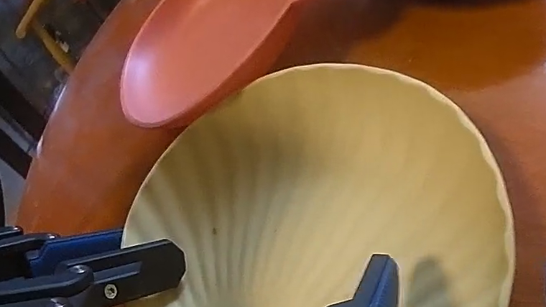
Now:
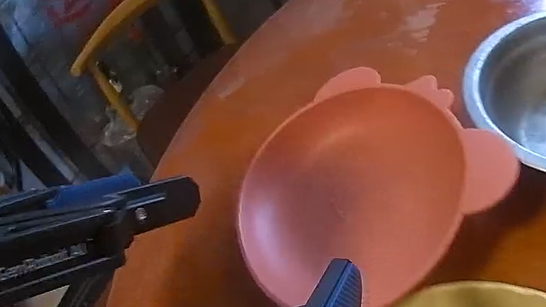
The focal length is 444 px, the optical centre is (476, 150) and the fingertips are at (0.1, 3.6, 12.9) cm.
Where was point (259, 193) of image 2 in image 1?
[144, 49]
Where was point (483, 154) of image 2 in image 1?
out of view
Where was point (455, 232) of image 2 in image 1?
[280, 18]
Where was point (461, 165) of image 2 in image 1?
out of view
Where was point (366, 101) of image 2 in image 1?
out of view
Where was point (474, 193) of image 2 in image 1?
out of view
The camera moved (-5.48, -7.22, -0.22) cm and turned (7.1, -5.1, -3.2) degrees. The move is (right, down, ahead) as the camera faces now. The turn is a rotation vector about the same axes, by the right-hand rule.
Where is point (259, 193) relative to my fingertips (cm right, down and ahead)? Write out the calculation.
Same point in image 1: (144, 49)
Lens distortion: too large to triangulate
Estimated depth ≈ 24.3 cm
Right of the camera ≈ -13.0 cm
Down from the camera ≈ 2.5 cm
Offset = (right, down, depth) - fingertips = (-13.0, 2.5, 24.3) - (0.1, 3.6, 12.9) = (-13.1, -1.1, 11.4) cm
Between the fingers? no
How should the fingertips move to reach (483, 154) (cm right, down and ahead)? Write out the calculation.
Same point in image 1: out of view, so can't triangulate
Estimated depth ≈ 20.5 cm
Right of the camera = (x - centre x) × depth / focal length = (483 - 476) × 20.5 / 444 = 0.3 cm
Down from the camera = (y - centre y) × depth / focal length = (154 - 150) × 20.5 / 444 = 0.2 cm
Offset = (right, down, depth) - fingertips = (0.3, 0.2, 20.5) - (0.1, 3.6, 12.9) = (0.2, -3.4, 7.6) cm
Between the fingers? no
